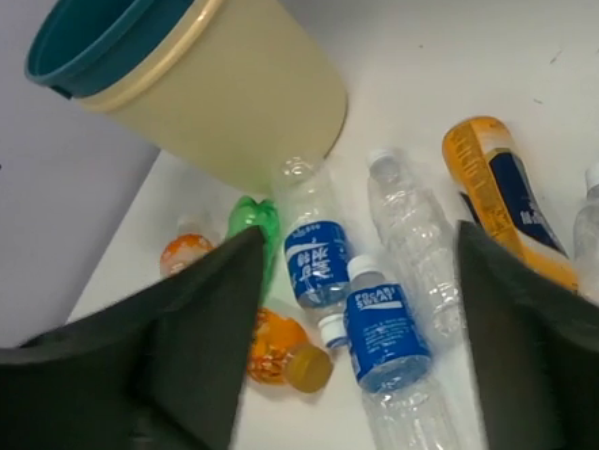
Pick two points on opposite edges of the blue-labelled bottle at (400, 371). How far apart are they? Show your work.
True span ≈ 5.9 cm
Endpoints: (360, 384), (431, 363)
Apparent span = sqrt((431 - 360)^2 + (384 - 363)^2) = 74 px
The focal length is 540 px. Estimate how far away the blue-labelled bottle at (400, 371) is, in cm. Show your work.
Distance = focal length * true span / apparent span = 540 * 5.9 / 74 = 43.1 cm
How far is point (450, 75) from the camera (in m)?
0.610
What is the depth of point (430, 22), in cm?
67.8
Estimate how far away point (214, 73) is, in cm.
51.5
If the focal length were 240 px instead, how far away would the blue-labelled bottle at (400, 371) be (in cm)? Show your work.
Distance = focal length * true span / apparent span = 240 * 5.9 / 74 = 19.1 cm
